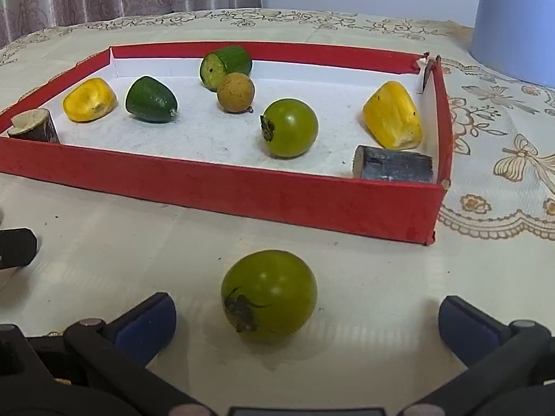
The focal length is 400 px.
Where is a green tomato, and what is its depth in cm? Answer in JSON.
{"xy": [290, 125], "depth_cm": 22.6}
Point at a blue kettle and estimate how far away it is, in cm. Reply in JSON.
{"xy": [534, 33], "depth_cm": 36.2}
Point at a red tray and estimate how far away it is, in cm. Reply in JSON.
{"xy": [362, 207], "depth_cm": 17.7}
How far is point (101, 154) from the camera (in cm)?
19.2
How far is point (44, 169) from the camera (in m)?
0.215
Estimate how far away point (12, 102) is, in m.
0.352
